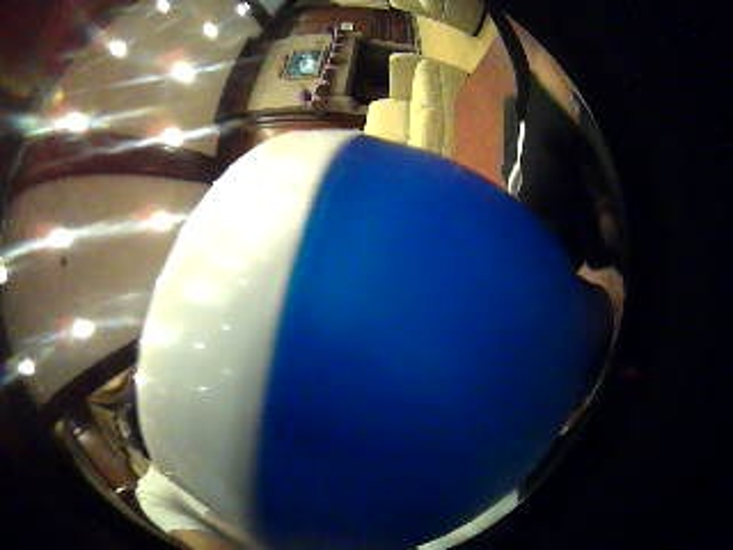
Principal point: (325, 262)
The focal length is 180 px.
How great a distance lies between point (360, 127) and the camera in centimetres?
245.1
